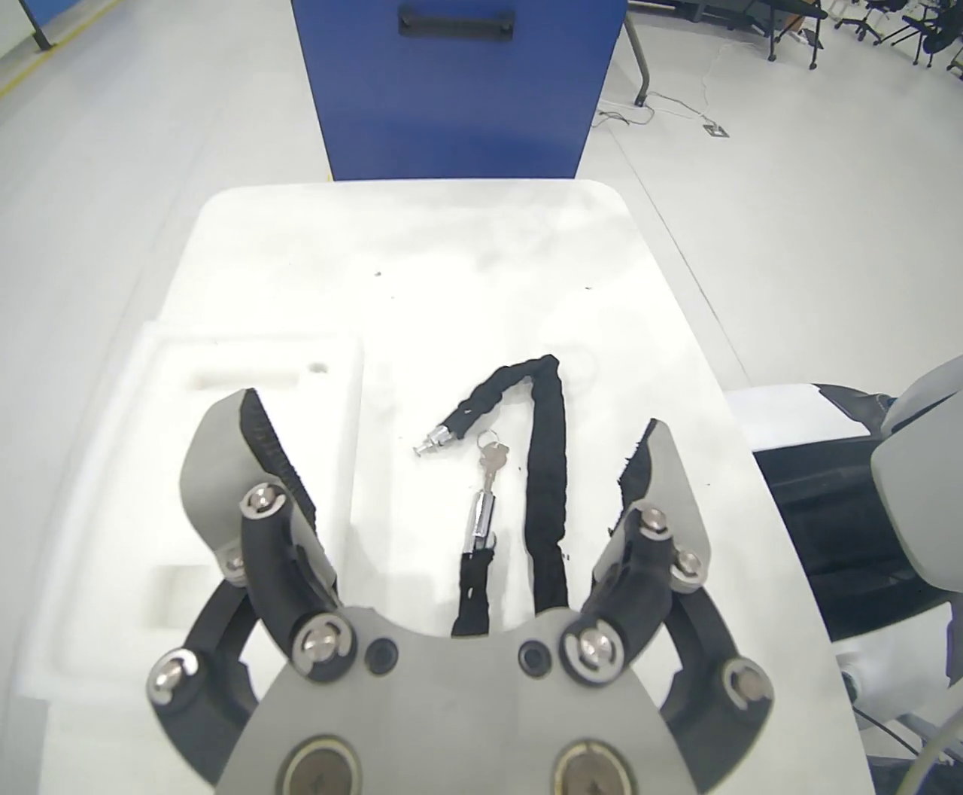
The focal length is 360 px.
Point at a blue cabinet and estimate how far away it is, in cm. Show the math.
Pixel: (459, 81)
Edges: (311, 90), (601, 90)
Span in pixels = 601 - 311 = 290 px
Actual span ~ 40.3 cm
Depth = focal length * actual span / span in pixels = 360 * 40.3 / 290 = 50.0 cm
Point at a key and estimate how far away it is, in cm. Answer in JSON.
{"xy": [491, 455], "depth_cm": 32.7}
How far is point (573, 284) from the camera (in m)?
0.440
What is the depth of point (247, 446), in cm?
8.7
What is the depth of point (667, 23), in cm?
283.9
